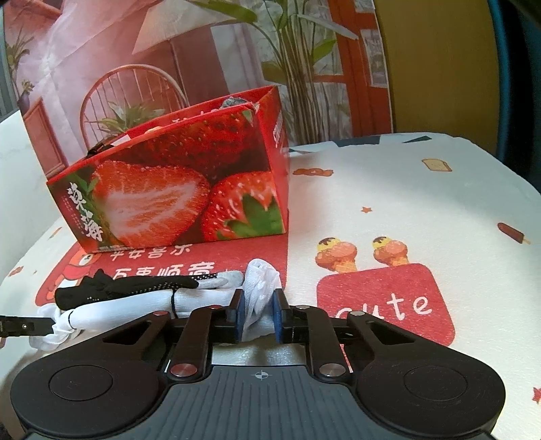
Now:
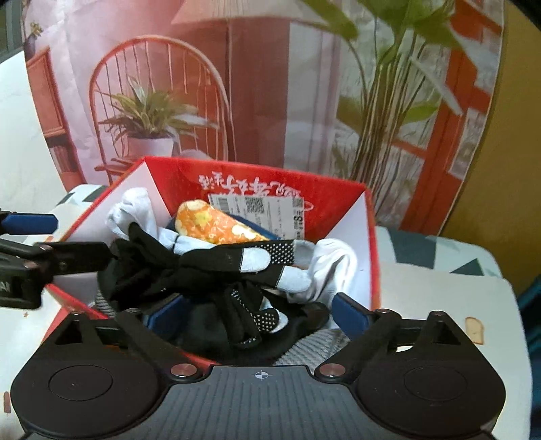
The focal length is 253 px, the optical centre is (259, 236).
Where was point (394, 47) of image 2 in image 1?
[284, 13]
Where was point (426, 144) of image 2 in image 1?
[340, 70]
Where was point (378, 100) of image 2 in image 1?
[288, 53]
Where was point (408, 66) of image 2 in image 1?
[299, 21]
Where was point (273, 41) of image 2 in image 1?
[202, 43]
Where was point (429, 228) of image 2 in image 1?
hidden
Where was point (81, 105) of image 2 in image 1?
[75, 138]
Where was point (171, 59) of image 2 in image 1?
[137, 79]
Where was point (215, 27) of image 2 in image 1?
[162, 47]
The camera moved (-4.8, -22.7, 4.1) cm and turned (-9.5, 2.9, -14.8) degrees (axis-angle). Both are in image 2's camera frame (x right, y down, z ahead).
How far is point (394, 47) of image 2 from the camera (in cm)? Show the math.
Same point in image 1: (284, 13)
Lens distortion: too large to triangulate
Estimated depth ≈ 28.3 cm
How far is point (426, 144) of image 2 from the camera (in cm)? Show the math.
Same point in image 1: (340, 70)
Lens distortion: too large to triangulate
Estimated depth ≈ 37.9 cm
